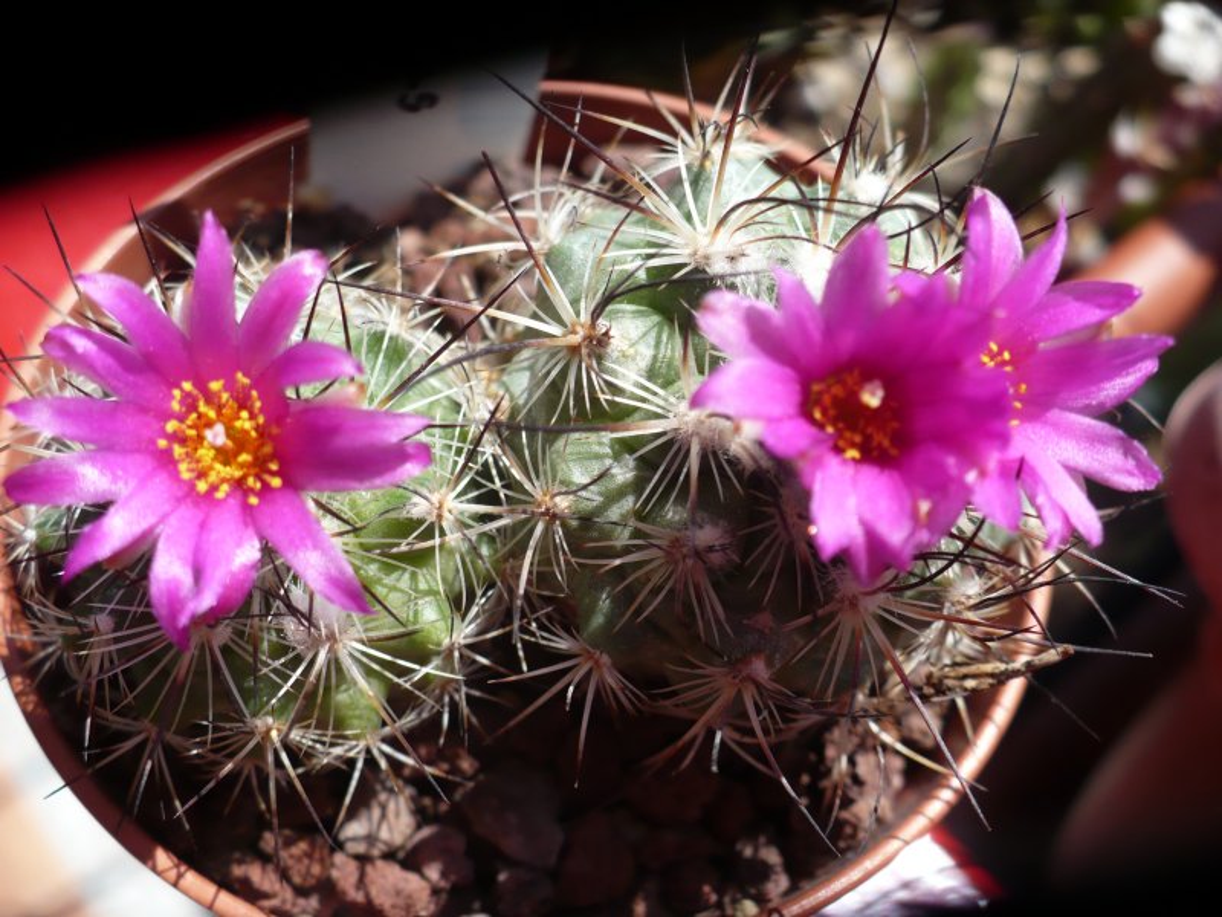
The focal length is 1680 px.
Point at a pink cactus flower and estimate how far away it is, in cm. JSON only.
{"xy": [1054, 376], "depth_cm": 10.8}
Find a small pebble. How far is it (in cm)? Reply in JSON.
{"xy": [517, 813], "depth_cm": 14.1}
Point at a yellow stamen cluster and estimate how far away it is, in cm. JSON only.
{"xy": [222, 439], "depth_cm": 10.6}
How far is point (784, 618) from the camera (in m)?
0.12
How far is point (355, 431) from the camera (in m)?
0.10
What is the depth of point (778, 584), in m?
0.12
